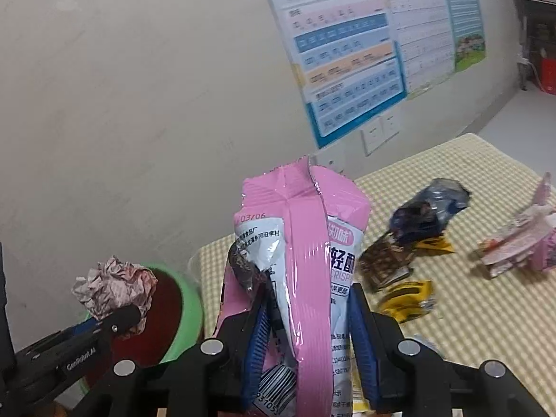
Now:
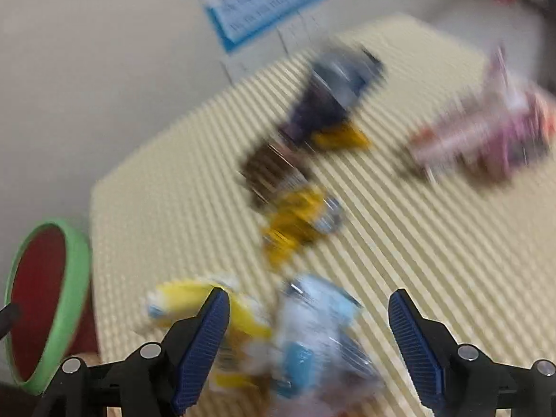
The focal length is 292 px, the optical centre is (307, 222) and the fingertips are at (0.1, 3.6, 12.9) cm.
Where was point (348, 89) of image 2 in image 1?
[446, 213]
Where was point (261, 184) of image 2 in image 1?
[377, 273]
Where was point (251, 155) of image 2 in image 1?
[371, 250]
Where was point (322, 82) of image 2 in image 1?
[431, 207]
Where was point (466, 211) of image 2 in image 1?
[516, 298]
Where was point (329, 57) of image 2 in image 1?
[435, 187]
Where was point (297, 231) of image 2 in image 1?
[404, 310]
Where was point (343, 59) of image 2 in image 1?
[445, 190]
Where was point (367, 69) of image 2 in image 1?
[461, 199]
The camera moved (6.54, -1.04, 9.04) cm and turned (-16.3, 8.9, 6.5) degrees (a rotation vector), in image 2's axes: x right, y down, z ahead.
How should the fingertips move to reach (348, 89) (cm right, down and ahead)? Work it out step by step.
Match in image 1: (446, 213)
Lens distortion: too large to triangulate
Estimated depth ≈ 19.9 cm
Right of the camera ≈ 3.0 cm
Down from the camera ≈ -9.9 cm
Offset = (right, down, depth) - fingertips = (3.0, -9.9, 19.9) - (0.1, 3.6, 12.9) = (2.9, -13.5, 7.0) cm
Between the fingers? no
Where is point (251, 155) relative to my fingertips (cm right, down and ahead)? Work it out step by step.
Match in image 1: (371, 250)
Lens distortion: small
Corrected for the turn = (371, 250) rotated by (16.3, -8.9, -6.5) degrees = (323, 162)
Parallax in x = 323 - 251 = 72 px
Pixels from centre = 323 - 307 = 16 px
Depth = (focal length · move right - pixels from centre · move ahead) / parallax = (292 · 6.54 - 16 · 9.04) / 72 = (1909.68 - 144.64) / 72 = 1765.04 / 72 = 24.5 cm
Right of the camera ≈ -4.9 cm
Down from the camera ≈ -5.8 cm
Offset = (right, down, depth) - fingertips = (-4.9, -5.8, 24.5) - (0.1, 3.6, 12.9) = (-5.0, -9.4, 11.6) cm
Between the fingers? no
